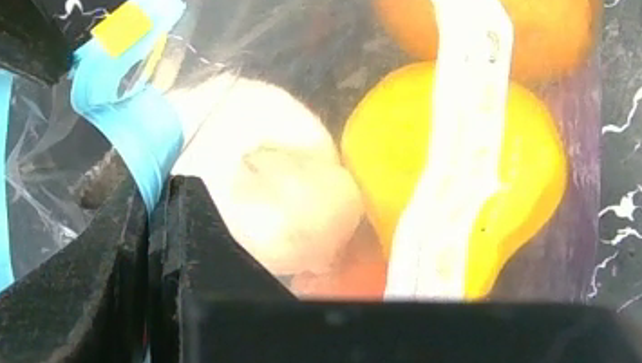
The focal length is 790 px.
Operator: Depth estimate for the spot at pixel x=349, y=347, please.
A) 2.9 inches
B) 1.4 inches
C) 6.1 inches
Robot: B
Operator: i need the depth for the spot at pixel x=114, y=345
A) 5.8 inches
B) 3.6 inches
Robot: B
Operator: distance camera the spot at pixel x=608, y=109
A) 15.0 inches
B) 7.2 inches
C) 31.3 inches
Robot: A
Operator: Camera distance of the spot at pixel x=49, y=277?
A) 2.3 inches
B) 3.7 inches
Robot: B
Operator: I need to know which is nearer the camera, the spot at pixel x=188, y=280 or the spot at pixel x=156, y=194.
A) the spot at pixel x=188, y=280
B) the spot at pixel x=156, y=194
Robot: A
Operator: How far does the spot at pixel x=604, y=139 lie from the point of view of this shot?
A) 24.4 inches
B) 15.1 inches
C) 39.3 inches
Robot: B
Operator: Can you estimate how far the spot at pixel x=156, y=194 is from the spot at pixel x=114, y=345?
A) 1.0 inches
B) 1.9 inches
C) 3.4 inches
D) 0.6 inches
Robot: B
